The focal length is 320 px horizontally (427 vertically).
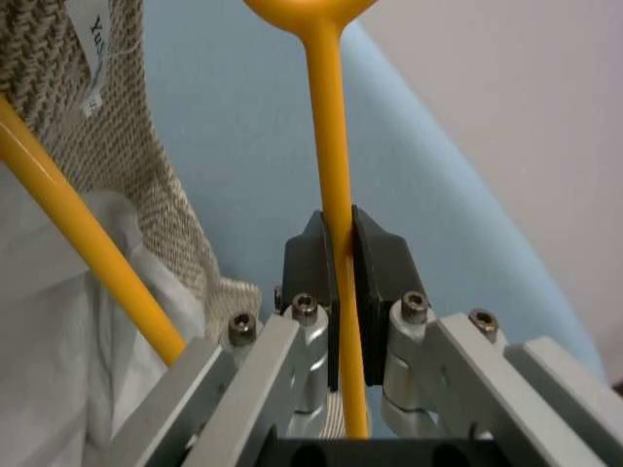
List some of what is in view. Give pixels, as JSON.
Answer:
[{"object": "white label", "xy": [92, 38]}]

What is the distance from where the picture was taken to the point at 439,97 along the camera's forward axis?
0.56 meters

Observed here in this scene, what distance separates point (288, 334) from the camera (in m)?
0.08

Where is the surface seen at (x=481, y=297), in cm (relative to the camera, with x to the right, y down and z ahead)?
(26.5, 7.1, 48.2)

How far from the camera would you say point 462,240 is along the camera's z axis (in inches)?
18.55

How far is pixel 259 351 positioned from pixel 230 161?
1.585 feet

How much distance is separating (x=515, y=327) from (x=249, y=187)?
17.79 inches

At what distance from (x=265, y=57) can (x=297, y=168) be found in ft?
0.44

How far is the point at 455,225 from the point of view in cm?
46.9

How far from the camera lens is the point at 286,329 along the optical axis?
7.9cm

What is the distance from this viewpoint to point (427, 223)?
47.7 cm

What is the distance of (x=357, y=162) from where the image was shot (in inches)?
18.90

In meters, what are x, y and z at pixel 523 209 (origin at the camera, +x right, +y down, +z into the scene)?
(0.391, -0.036, 0.570)

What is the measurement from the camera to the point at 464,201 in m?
0.46

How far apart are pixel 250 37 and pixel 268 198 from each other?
7.36 inches
